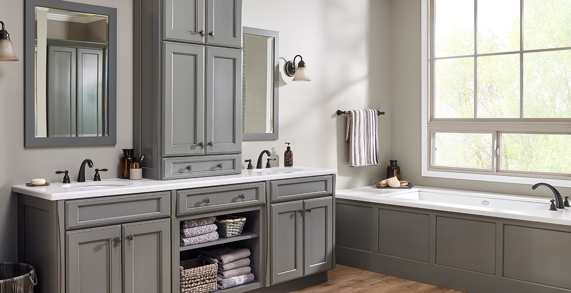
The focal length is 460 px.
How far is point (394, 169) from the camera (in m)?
4.94
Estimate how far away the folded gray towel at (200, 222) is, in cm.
299.0
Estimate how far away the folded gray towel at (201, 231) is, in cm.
295.3
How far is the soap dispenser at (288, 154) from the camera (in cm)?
395.9
